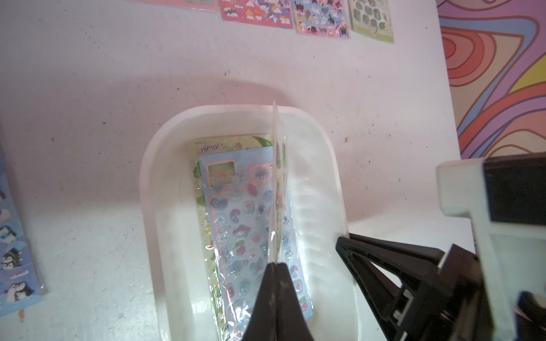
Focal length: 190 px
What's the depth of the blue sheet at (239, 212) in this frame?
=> 19.9cm or so.
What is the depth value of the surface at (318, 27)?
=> Approximately 27.5cm.
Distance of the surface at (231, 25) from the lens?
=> 22.2cm.
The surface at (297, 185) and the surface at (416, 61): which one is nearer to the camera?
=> The surface at (297, 185) is nearer the lens.
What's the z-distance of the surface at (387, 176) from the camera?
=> That's 30.8cm.
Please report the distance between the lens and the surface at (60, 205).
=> It's roughly 15.3cm from the lens.
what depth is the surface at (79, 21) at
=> 16.7cm, roughly.
